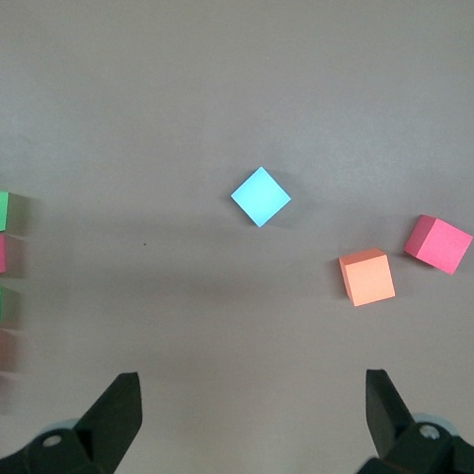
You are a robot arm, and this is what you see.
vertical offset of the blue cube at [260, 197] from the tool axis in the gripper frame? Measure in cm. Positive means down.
-7.4

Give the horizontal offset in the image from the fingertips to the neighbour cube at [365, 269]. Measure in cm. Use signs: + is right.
13.6

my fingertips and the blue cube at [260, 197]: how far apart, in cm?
37.9

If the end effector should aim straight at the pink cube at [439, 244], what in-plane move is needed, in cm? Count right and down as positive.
[24.1, -0.8]

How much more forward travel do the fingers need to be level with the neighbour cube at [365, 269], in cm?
37.1

